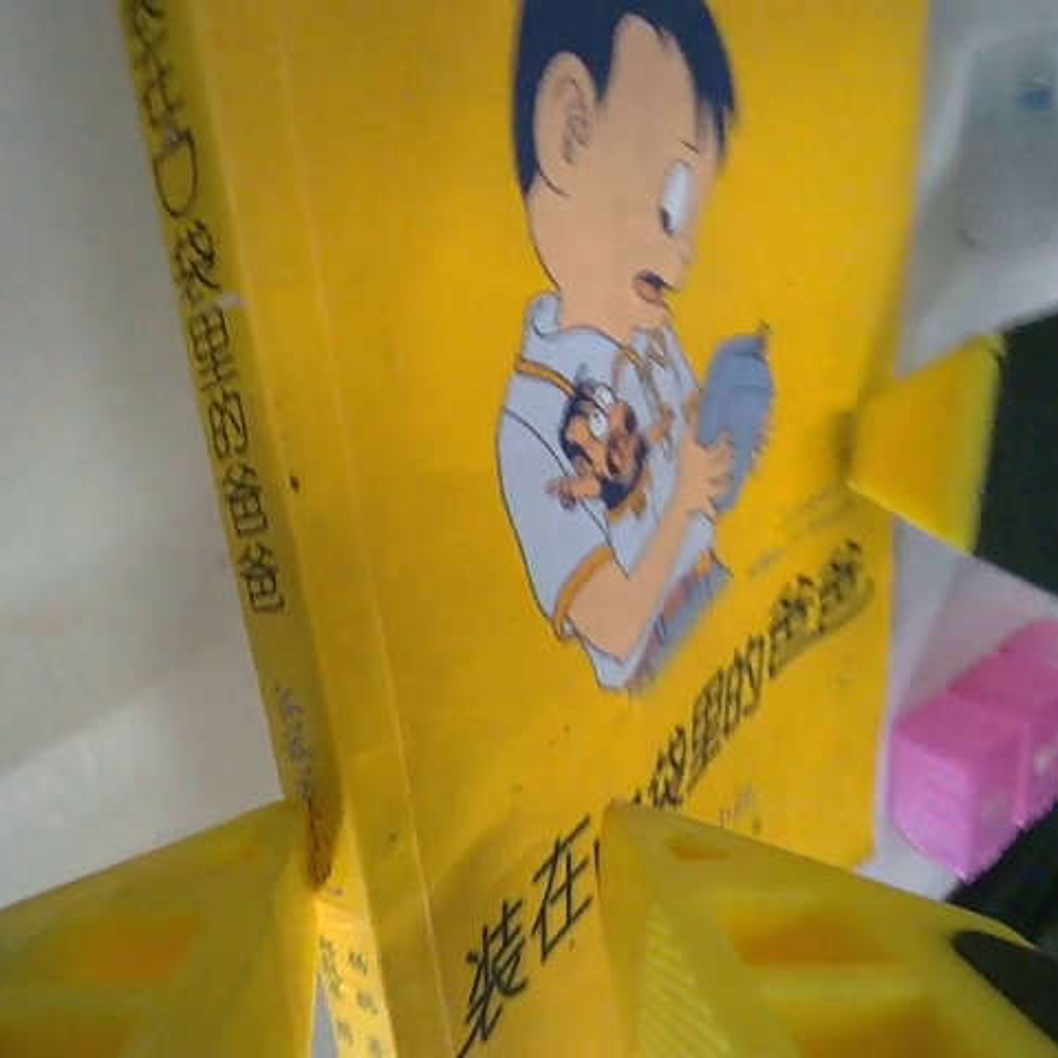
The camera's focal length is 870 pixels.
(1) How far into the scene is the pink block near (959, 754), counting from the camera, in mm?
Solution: 217 millimetres
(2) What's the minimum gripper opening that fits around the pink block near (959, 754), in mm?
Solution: 31 millimetres
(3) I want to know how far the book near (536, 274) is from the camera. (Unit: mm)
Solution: 102 millimetres
